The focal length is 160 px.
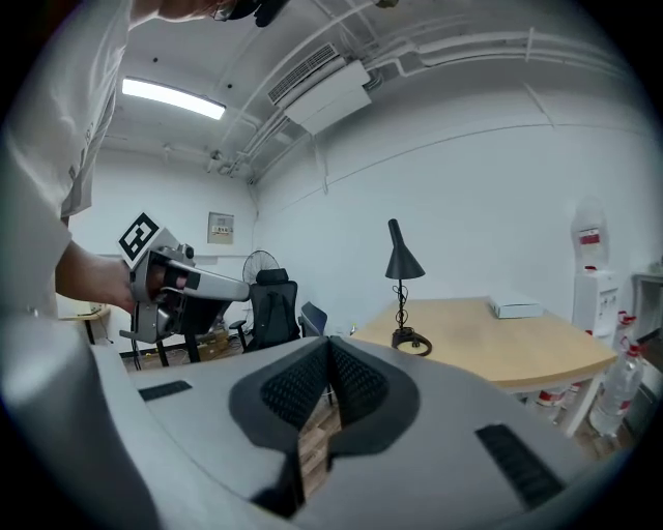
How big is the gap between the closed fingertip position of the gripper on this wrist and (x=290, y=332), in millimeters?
1359

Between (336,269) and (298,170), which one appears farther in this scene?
(298,170)

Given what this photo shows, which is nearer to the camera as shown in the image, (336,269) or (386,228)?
(386,228)

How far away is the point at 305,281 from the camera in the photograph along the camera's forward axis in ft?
6.77

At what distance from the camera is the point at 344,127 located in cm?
168.3

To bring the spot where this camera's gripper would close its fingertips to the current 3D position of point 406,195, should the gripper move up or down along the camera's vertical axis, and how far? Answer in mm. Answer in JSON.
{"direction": "up", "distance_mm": 667}

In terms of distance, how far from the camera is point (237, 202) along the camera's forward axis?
8.586 feet

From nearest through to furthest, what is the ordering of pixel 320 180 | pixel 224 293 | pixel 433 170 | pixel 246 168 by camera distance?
1. pixel 224 293
2. pixel 433 170
3. pixel 320 180
4. pixel 246 168

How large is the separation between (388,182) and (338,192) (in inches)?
23.85

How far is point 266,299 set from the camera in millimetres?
1431

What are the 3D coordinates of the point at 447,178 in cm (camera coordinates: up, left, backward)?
(71.6, -97.5, -107.6)

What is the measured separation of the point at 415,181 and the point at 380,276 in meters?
0.95

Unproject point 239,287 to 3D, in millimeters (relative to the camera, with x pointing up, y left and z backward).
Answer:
(-31, 113, -172)

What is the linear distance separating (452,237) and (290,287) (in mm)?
1610

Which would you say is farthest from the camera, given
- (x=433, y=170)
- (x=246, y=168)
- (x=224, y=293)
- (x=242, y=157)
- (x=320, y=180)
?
(x=246, y=168)

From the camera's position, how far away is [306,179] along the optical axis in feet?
6.79

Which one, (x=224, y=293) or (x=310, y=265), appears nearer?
(x=224, y=293)

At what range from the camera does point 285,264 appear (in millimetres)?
2318

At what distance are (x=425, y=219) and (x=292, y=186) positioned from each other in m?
1.92

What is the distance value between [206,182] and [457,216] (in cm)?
358.6

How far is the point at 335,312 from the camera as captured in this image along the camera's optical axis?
5.837ft

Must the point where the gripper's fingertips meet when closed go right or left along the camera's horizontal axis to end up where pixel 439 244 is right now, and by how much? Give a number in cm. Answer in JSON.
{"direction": "right", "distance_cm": 88.8}

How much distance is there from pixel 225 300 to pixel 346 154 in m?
2.04

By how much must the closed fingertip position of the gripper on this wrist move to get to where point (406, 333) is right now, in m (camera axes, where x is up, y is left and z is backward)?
(-0.250, -0.315, -0.482)

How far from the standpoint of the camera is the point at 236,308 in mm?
2476

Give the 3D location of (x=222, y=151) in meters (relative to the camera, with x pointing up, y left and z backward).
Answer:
(1.798, 1.808, -1.914)

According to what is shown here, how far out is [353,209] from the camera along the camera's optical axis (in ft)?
5.35
